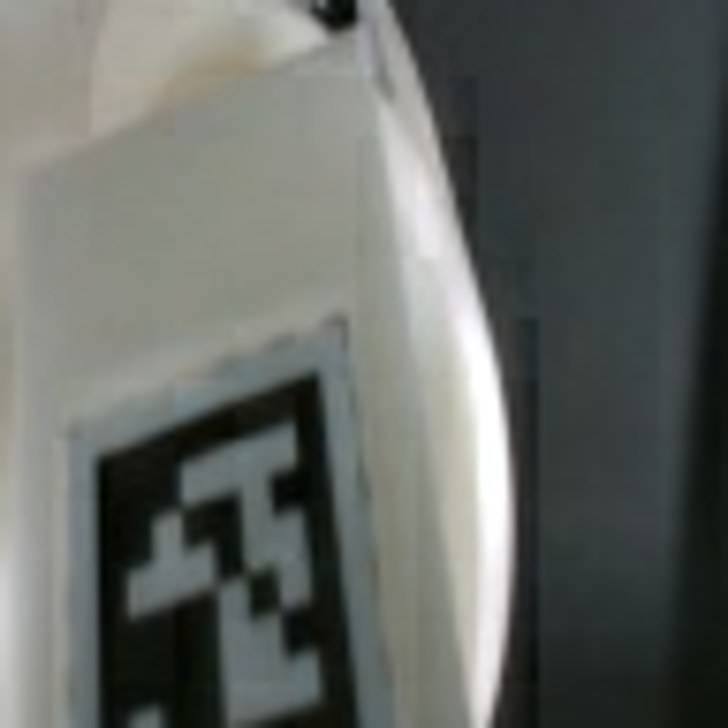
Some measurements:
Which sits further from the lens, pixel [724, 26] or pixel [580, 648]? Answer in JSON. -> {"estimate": "pixel [580, 648]"}
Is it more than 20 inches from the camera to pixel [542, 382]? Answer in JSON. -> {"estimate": false}
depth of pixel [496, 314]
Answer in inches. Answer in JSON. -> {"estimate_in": 7.1}
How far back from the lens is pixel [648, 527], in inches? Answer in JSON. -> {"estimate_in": 7.7}
